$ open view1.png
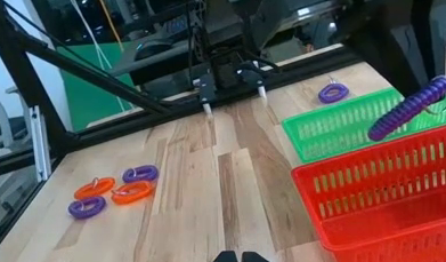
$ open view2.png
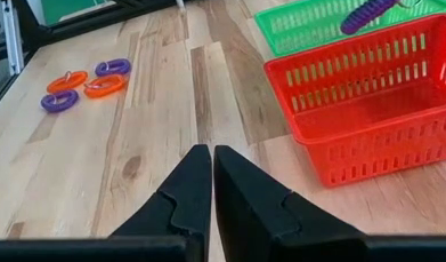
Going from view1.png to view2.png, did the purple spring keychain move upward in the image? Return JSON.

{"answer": "yes"}

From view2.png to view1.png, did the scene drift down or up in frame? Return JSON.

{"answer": "down"}

